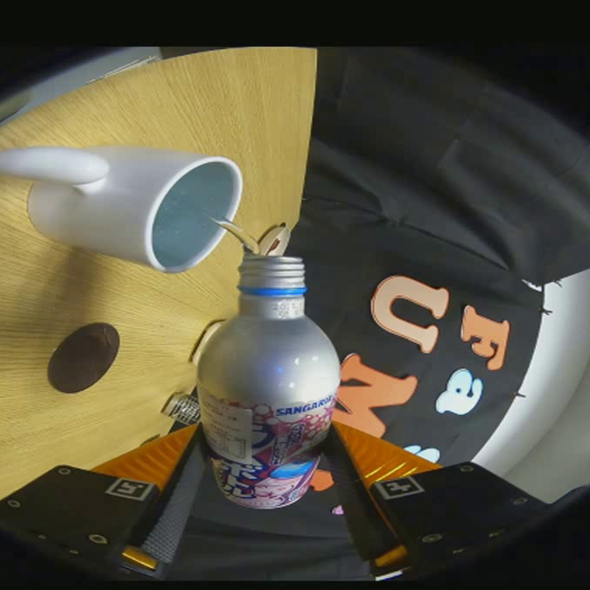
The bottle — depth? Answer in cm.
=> 10.4 cm
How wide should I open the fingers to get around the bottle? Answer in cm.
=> 6.1 cm
